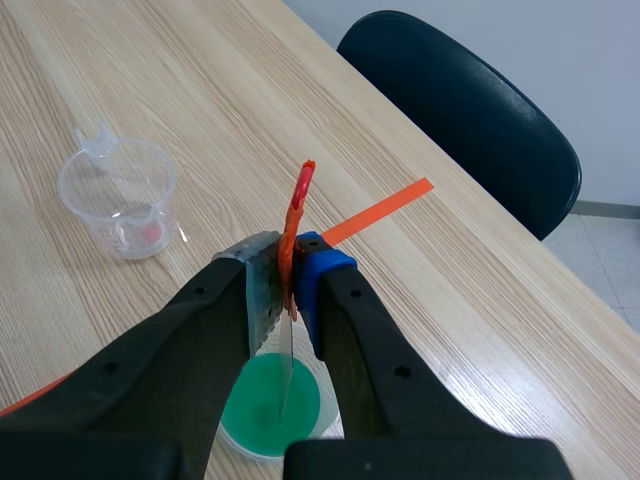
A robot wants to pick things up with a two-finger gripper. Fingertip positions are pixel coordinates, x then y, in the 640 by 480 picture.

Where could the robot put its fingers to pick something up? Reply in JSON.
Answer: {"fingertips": [[56, 217], [98, 205]]}

